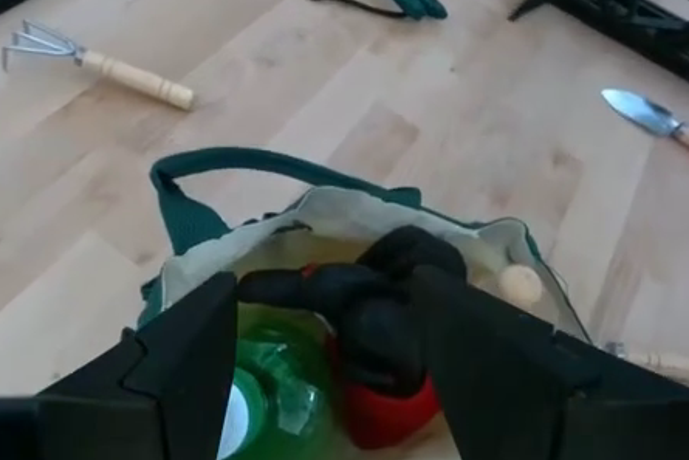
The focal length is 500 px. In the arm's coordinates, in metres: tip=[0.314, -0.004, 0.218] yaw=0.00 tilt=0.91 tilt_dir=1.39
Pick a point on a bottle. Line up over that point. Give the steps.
Bottle: pixel (279, 426)
Where the gripper would land: (245, 377)
Gap right in the picture ≈ 0.020 m
Gap up in the picture ≈ -0.014 m
Picture right, in the arm's axes = (cos(yaw), sin(yaw)) = (cos(0.00), sin(0.00)) = (1.000, 0.000)
Picture up, in the arm's axes = (-sin(yaw), cos(yaw)) = (0.000, 1.000)
Move = gap right × picture right + gap up × picture up = 0.020 × (1.000, 0.000) + (-0.014) × (0.000, 1.000) = (0.020, -0.014) m
Target = tip + move = (0.314, -0.004) + (0.020, -0.014) = (0.334, -0.018) m
Distance to move = √(0.020² + (-0.014)²) = 0.024 m
Lined up before the move (within 0.02 m)? 0.024 ≥ 0.02, so no
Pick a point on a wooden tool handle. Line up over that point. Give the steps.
Wooden tool handle: pixel (144, 82)
Where the gripper would land: (245, 377)
Gap right in the picture ≈ -0.068 m
Gap up in the picture ≈ 0.248 m
Picture right, in the arm's axes = (cos(yaw), sin(yaw)) = (cos(0.00), sin(0.00)) = (1.000, 0.000)
Picture up, in the arm's axes = (-sin(yaw), cos(yaw)) = (0.000, 1.000)
Move = gap right × picture right + gap up × picture up = -0.068 × (1.000, 0.000) + 0.248 × (0.000, 1.000) = (-0.068, 0.248) m
Target = tip + move = (0.314, -0.004) + (-0.068, 0.248) = (0.246, 0.244) m
Distance to move = √((-0.068)² + 0.248²) = 0.257 m
Lined up before the move (within 0.02 m)? 0.257 ≥ 0.02, so no
